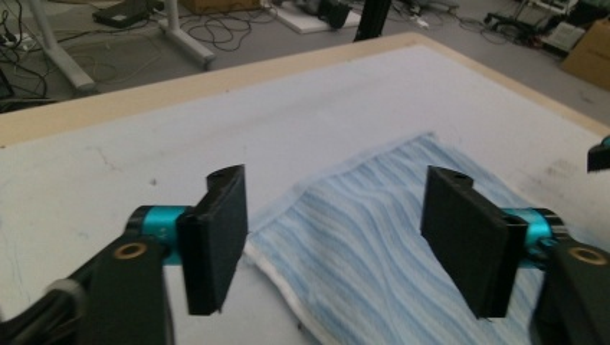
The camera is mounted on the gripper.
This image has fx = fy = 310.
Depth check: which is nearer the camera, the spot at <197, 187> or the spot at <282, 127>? Out of the spot at <197, 187> and the spot at <282, 127>, closest to the camera is the spot at <197, 187>.
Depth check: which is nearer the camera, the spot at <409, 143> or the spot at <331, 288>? Out of the spot at <409, 143> and the spot at <331, 288>, closest to the camera is the spot at <331, 288>.
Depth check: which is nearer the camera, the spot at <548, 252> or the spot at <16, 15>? Out of the spot at <548, 252> and the spot at <16, 15>, closest to the camera is the spot at <548, 252>.
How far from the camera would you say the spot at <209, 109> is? The picture puts the spot at <209, 109> at a depth of 32.4 cm.
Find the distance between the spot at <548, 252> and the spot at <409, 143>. The estimated distance from the spot at <409, 143> to the spot at <548, 252> is 28.7 cm.
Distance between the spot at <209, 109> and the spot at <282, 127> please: The distance separating the spot at <209, 109> and the spot at <282, 127> is roughly 7.9 cm.
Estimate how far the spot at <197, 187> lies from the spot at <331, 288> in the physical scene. Measured in 3D, the distance from the spot at <331, 288> to the spot at <197, 187> is 12.9 cm.
